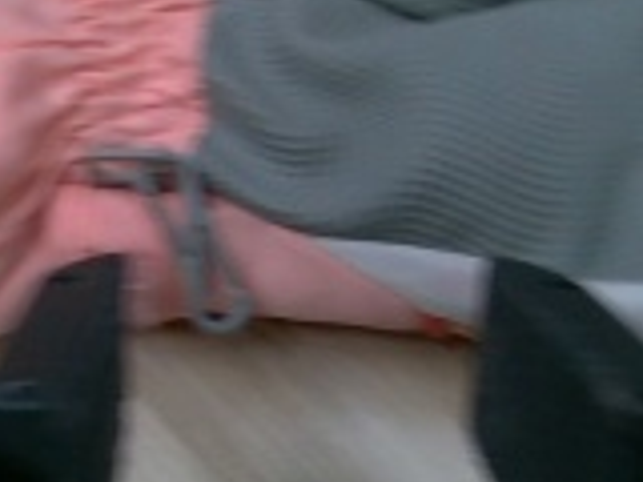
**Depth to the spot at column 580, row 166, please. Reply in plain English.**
Looks like 13.3 cm.

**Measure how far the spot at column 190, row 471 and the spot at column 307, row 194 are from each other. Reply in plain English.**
Around 4.9 cm, point to point.

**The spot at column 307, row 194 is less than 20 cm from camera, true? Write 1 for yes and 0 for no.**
1

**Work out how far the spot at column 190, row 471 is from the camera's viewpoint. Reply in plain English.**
Maybe 13.9 cm.

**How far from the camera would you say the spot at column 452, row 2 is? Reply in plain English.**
It's about 14.3 cm away.

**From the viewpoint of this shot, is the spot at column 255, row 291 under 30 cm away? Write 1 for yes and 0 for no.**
1

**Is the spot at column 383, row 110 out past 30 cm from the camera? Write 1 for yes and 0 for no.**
0

